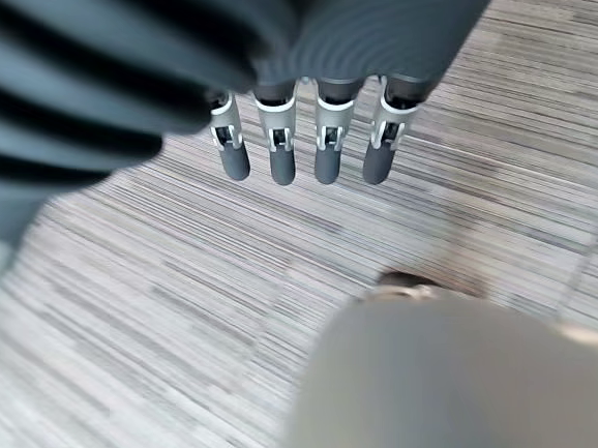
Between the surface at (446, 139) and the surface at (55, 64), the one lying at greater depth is the surface at (446, 139).
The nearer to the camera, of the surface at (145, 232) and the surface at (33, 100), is the surface at (33, 100).
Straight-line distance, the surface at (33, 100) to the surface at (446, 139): 551 mm.
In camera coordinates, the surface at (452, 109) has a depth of 529 mm.
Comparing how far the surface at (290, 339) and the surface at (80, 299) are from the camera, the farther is the surface at (80, 299).
